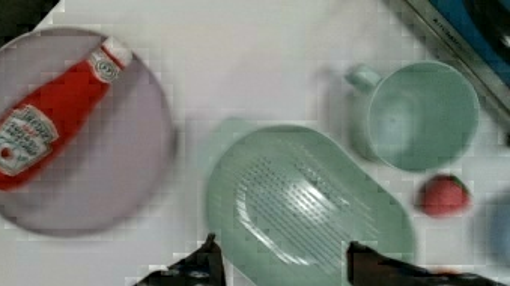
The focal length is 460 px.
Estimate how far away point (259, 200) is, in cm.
57.0
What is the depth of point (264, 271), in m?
0.559
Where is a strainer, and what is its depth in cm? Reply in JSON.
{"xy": [304, 219], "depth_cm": 57.0}
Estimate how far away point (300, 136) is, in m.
0.556
